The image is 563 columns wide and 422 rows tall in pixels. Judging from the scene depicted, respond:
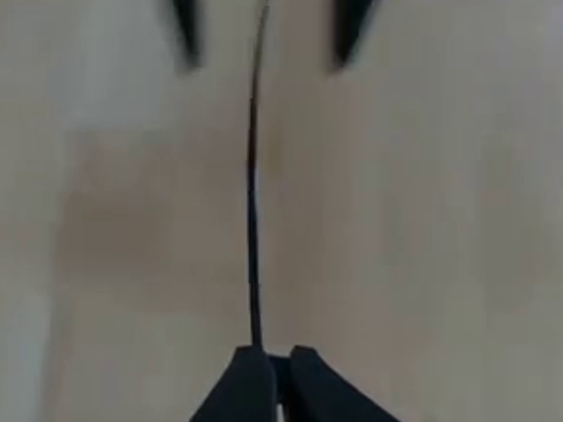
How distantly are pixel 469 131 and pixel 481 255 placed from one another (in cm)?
5.9

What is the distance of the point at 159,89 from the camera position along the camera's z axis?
279 mm

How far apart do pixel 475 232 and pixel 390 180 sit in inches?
1.69

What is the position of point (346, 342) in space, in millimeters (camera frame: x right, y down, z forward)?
(26, 53, 255)

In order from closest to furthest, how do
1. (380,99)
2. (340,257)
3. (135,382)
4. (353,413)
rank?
1. (353,413)
2. (135,382)
3. (340,257)
4. (380,99)

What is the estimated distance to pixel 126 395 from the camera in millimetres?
229

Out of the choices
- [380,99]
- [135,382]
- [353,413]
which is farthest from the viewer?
[380,99]

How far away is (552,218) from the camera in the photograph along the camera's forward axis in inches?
11.64

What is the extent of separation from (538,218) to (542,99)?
62 mm

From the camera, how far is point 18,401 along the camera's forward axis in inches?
8.66

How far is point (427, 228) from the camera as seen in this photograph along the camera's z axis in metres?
0.28

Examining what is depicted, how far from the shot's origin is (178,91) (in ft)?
0.92

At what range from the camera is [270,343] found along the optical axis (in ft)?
0.81

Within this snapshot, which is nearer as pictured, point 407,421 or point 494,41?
point 407,421

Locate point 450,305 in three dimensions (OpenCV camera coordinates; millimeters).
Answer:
(70, 40, 270)

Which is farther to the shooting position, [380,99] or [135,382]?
[380,99]

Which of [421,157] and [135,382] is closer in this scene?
[135,382]

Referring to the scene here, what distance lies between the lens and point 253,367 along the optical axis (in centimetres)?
9.1

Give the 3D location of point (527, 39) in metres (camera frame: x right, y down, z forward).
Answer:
(0.119, -0.083, 0.331)

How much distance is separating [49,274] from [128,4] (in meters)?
0.13

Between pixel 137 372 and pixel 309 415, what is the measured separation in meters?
0.17

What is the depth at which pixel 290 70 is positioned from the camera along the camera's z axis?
0.30 m

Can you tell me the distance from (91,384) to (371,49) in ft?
0.65
